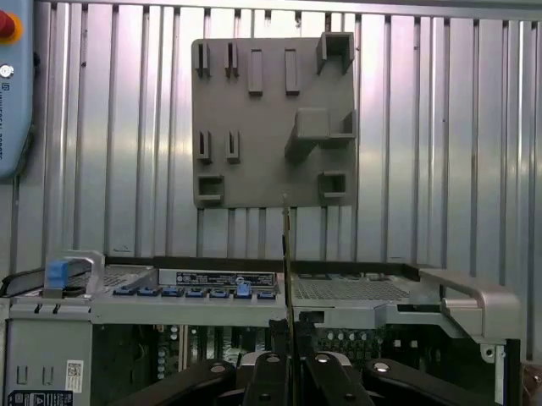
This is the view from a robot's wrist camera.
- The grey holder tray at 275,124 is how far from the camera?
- roughly 42.6cm
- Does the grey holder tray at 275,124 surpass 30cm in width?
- no
